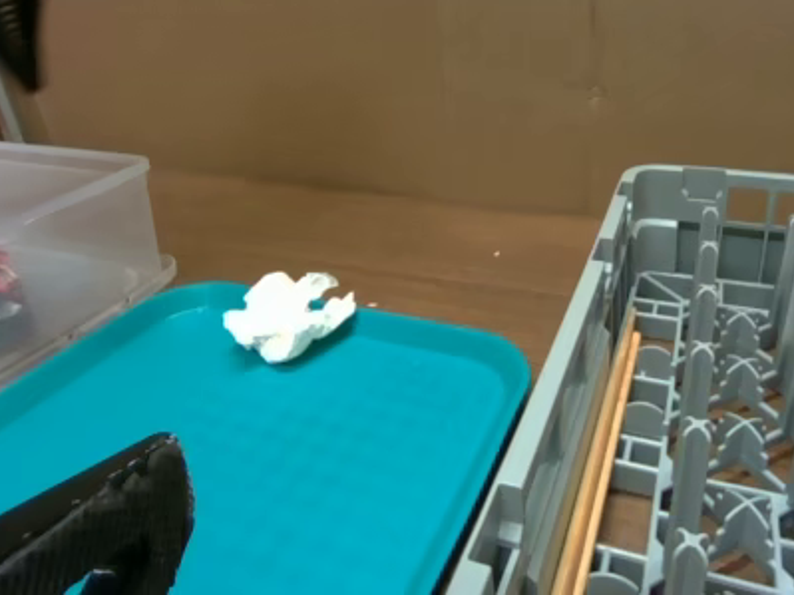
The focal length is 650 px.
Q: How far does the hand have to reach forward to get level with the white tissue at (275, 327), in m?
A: 0.282 metres.
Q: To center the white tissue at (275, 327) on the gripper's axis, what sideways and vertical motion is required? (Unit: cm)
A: Left 14.3 centimetres and down 15.7 centimetres.
